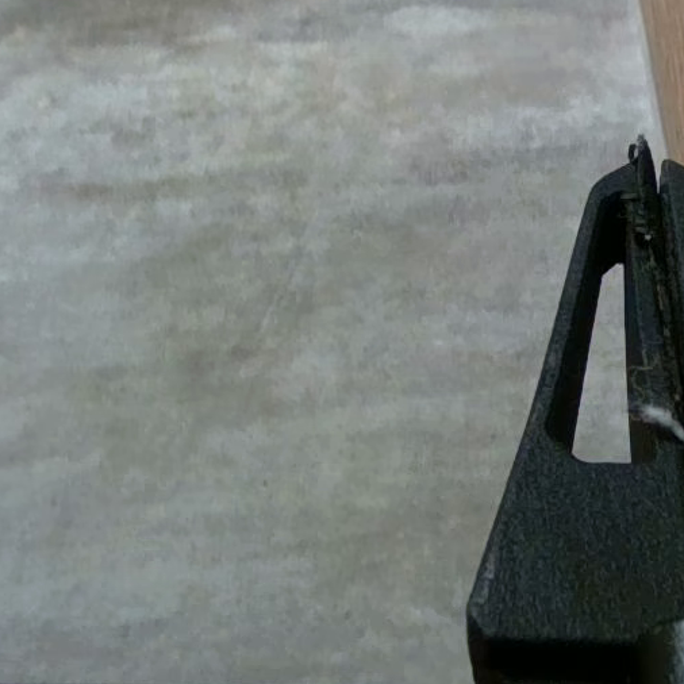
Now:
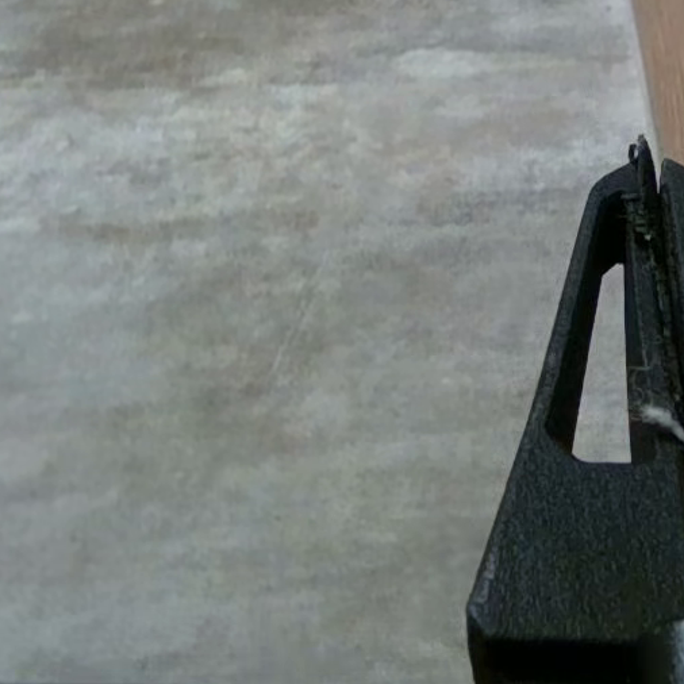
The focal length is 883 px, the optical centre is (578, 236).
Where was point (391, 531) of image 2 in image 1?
[382, 495]
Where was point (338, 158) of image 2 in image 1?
[329, 116]
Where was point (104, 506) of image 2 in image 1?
[86, 470]
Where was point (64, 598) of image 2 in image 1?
[43, 563]
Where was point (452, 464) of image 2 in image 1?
[445, 426]
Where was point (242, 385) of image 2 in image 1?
[229, 347]
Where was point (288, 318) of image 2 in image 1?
[276, 278]
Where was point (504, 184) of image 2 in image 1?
[500, 142]
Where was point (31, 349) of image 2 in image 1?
[11, 310]
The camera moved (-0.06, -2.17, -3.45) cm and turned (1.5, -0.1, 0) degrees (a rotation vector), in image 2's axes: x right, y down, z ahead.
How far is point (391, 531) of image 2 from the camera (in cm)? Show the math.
In image 1: (382, 495)
Lens distortion: small
Without the rotation = (382, 495) rotated by (-1.5, 0.1, 0) degrees = (382, 520)
Parallax in y = 520 - 531 = -11 px
Pixels from centre = 520 - 236 = 284 px
Depth = (focal length * move down - pixels from centre * move ahead) / parallax = (883 * (-2.17) - 284 * (-3.45)) / (-11) = (-1916.11 - (-979.8)) / (-11) = -936.31 / (-11) = 85.1 cm
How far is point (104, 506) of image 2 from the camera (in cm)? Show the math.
In image 1: (86, 470)
Lens distortion: small
Without the rotation = (86, 470) rotated by (-1.5, 0.1, 0) degrees = (84, 495)
Parallax in x = 84 - 104 = -20 px
Pixels from centre = 84 - 578 = -494 px
Depth = (focal length * move right - pixels from centre * move ahead) / parallax = (883 * (-0.06) - (-494) * (-3.45)) / (-20) = (-52.98 - 1704.3) / (-20) = -1757.28 / (-20) = 87.9 cm
